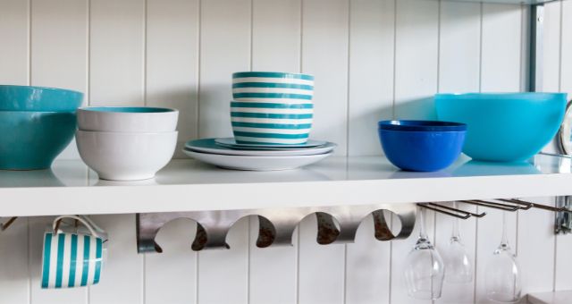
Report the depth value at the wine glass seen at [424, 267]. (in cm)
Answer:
163.8 cm
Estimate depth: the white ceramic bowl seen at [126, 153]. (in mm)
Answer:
1288 mm
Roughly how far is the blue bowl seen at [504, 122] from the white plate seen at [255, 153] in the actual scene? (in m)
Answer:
0.447 m
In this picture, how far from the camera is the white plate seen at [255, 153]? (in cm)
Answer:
139.9 cm
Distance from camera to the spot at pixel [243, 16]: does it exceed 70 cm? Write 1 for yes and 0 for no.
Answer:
1
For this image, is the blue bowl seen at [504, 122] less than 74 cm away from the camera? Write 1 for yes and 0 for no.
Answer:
0
